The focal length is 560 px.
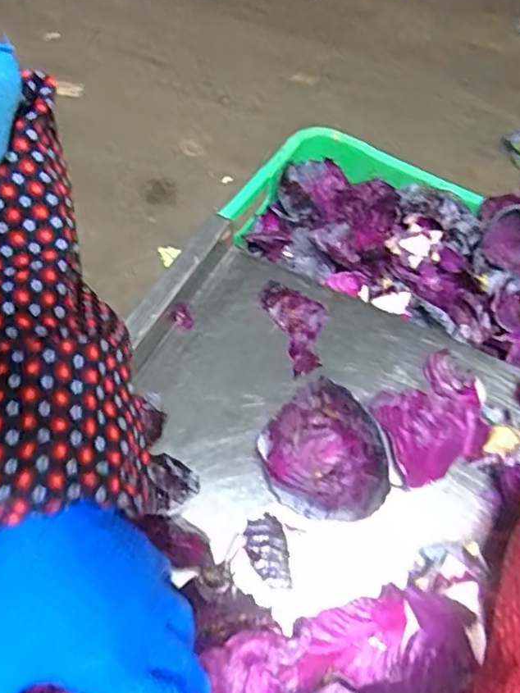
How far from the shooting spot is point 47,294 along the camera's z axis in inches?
10.37

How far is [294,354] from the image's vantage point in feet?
1.614

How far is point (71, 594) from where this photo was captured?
23.6cm

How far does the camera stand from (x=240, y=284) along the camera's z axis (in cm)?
52.8

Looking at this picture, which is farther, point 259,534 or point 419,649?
point 259,534

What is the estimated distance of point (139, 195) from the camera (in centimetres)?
163.0

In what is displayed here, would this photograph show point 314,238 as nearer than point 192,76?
Yes

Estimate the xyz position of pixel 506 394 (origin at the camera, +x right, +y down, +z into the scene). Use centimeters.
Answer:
(21.0, 4.1, 47.2)

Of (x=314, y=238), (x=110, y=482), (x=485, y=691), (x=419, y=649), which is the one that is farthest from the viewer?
(x=314, y=238)

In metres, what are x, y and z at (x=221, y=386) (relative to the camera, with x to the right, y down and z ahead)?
(-0.032, 0.033, 0.474)

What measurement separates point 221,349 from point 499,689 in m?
0.303

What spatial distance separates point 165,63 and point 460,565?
2046 millimetres

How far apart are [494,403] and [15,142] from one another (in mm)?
400

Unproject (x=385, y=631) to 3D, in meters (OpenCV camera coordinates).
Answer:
(0.082, 0.184, 0.371)

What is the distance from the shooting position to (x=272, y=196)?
892 millimetres

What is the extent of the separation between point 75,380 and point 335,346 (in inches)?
11.68

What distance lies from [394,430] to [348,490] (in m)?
0.062

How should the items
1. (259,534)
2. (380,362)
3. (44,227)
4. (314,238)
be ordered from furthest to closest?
(314,238) > (380,362) > (259,534) > (44,227)

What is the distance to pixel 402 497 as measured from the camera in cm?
45.1

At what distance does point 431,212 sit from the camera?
78.1cm

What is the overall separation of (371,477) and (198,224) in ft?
4.114

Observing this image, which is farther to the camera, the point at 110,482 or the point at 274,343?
the point at 274,343

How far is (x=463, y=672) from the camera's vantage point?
349 mm
